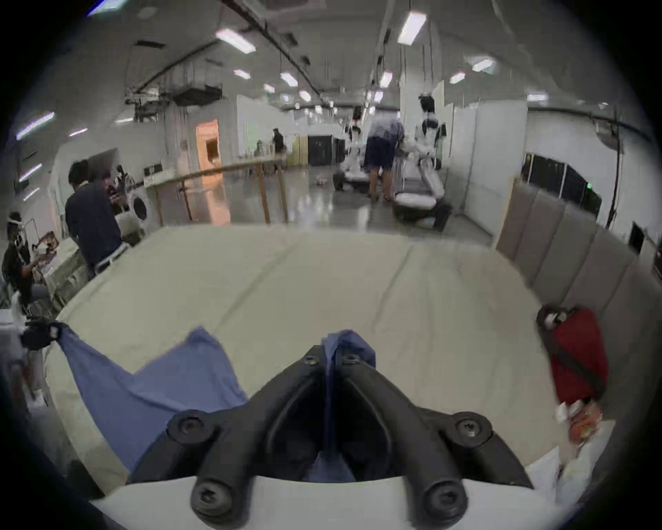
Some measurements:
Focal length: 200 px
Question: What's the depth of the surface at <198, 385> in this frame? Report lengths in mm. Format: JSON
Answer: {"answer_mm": 264}

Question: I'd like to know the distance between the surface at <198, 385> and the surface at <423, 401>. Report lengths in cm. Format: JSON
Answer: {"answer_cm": 40.6}

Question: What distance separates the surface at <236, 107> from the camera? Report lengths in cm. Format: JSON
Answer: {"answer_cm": 455.1}

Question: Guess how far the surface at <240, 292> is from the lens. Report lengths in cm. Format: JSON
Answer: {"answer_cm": 50.1}

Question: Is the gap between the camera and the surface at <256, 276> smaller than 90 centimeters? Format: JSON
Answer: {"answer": true}

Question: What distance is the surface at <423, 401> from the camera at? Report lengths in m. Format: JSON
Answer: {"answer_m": 0.262}

